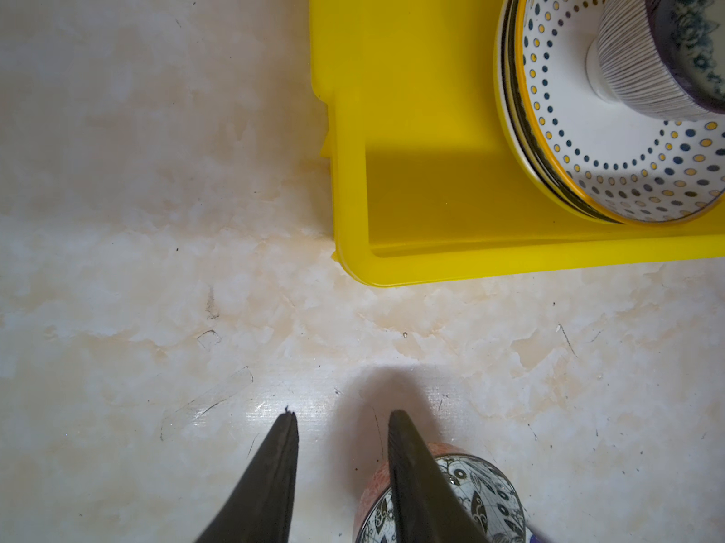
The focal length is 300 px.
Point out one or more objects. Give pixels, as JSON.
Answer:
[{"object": "black-white bowl", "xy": [465, 498]}]

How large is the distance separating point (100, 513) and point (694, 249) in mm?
385

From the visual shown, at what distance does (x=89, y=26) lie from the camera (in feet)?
0.556

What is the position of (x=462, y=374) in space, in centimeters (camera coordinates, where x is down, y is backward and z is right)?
(7.9, -26.0, 8.0)

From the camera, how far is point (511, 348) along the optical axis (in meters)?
0.272

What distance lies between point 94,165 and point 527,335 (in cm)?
34.3

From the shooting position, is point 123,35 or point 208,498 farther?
point 208,498

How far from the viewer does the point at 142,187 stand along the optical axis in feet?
0.604

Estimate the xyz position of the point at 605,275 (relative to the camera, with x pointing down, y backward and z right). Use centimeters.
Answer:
(0.3, -29.5, 21.8)

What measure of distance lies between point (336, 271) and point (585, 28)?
24.4cm

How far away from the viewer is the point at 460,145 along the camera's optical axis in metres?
0.233

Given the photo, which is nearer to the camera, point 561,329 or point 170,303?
point 170,303

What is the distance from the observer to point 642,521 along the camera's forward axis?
0.327 meters

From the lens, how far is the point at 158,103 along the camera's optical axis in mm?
183

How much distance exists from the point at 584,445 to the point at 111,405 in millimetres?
387

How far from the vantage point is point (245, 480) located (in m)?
0.067

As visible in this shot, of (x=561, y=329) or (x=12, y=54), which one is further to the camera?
(x=561, y=329)

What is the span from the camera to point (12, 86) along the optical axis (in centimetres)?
16.1
